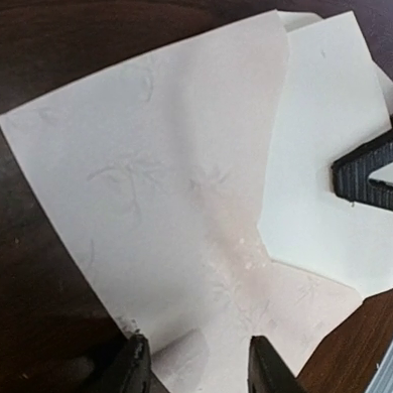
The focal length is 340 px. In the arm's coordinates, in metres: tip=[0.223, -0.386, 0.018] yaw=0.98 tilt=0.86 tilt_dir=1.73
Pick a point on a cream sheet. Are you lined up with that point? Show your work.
Cream sheet: pixel (328, 185)
Where the gripper would land if it went straight down: (172, 339)
Gap right in the image ~ 0.071 m
Gap up in the image ~ 0.055 m
Image right, in the arm's axes = (cos(yaw), sin(yaw)) = (cos(0.98), sin(0.98)) = (0.557, 0.830)
Image up, in the arm's axes = (-sin(yaw), cos(yaw)) = (-0.830, 0.557)
Move = gap right * image right + gap up * image up = 0.071 * (0.557, 0.830) + 0.055 * (-0.830, 0.557) = (-0.006, 0.090) m
Goal = tip + move = (0.223, -0.386) + (-0.006, 0.090) = (0.217, -0.296) m
Length of the move = sqrt((-0.006)**2 + 0.090**2) = 0.090 m
Lined up (within 0.02 m)? 0.090 >= 0.02, so no
